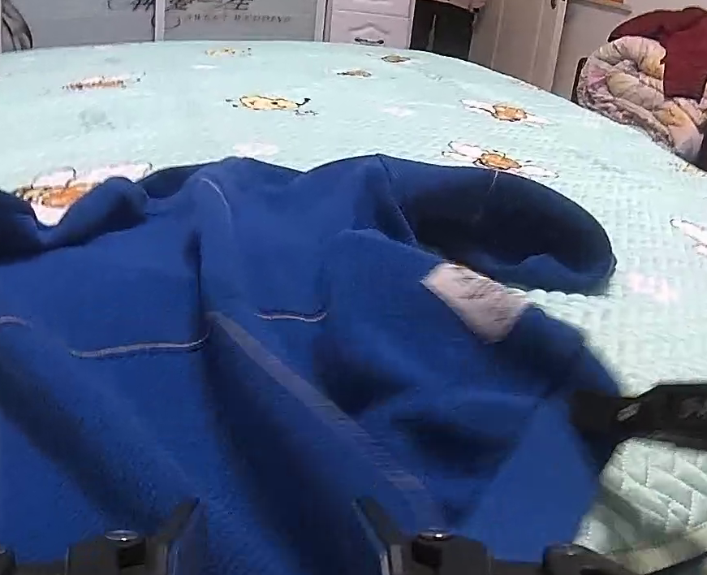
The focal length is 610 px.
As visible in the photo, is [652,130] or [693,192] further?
[652,130]

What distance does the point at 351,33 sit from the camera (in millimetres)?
2517

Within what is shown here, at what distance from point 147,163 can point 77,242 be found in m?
0.234

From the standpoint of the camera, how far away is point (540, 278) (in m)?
0.449

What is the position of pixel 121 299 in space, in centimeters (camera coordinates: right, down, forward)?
(-12.6, 0.5, 31.4)

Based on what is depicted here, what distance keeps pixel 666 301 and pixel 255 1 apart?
2311 mm

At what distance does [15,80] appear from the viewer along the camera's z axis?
99.5 centimetres

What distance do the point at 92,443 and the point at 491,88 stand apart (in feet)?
4.291

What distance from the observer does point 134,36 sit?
223.7cm

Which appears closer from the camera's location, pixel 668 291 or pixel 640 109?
pixel 668 291

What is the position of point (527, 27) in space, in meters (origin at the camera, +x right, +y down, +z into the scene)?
(0.927, -1.365, 2.867)

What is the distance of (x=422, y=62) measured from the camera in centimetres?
156.3

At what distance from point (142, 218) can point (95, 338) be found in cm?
16.2

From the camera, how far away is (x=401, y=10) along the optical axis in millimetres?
2535

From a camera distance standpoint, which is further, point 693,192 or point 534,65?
point 534,65

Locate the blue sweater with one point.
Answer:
(222, 333)

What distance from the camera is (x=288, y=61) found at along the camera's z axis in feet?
4.212

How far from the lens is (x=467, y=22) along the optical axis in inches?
144.93
